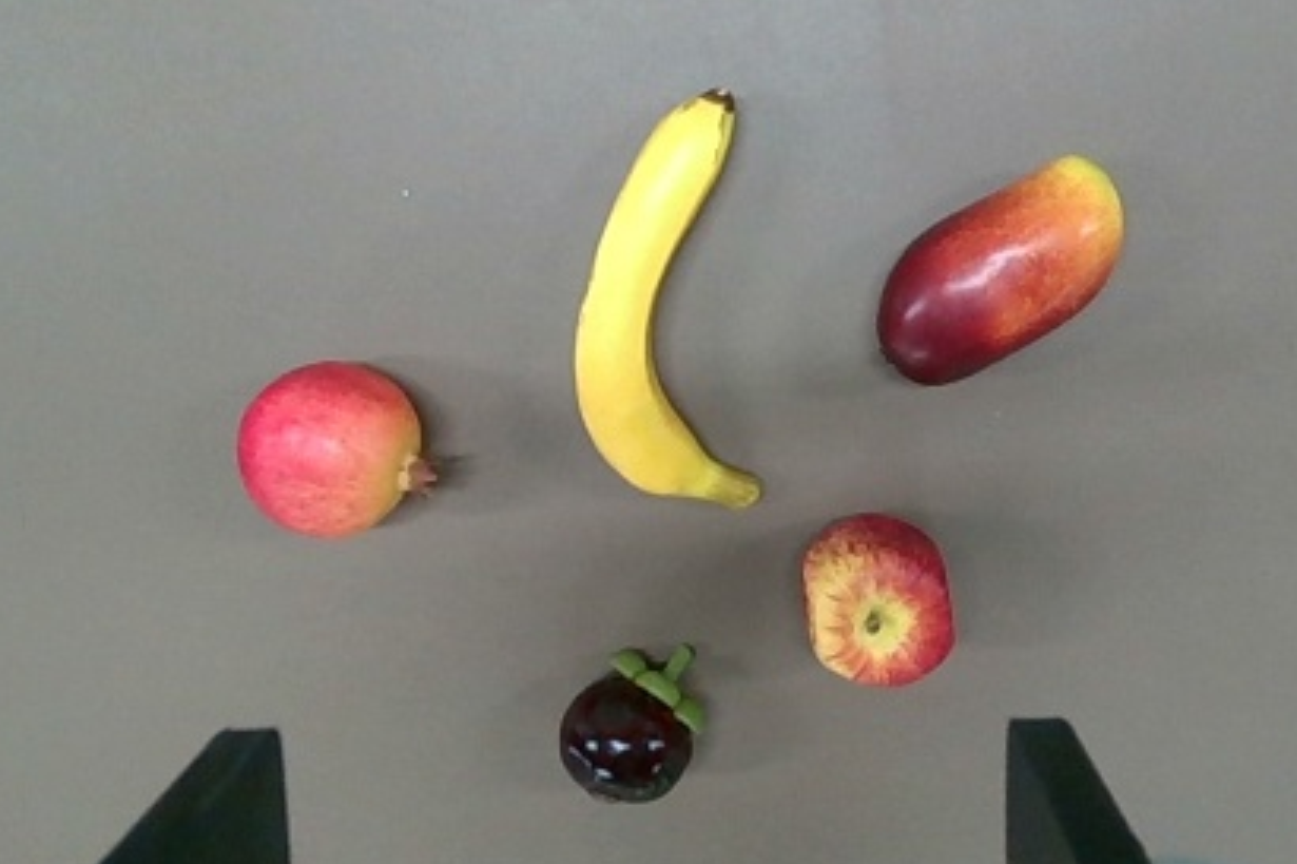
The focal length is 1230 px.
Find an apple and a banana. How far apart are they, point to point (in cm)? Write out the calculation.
Apple: at (877, 599), depth ~ 52.0 cm
Banana: at (643, 308), depth ~ 54.4 cm
Gap across the image ~ 15.9 cm
Depth gap = 54.4 - 52.0 = 2.4 cm
Total distance = sqrt(gap across the image**2 + depth gap**2) = sqrt(15.9**2 + 2.4**2) = 16.1 cm
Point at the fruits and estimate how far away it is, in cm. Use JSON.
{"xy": [624, 742], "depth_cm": 54.7}
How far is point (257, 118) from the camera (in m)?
0.565
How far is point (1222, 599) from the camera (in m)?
0.578
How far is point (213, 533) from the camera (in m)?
0.594
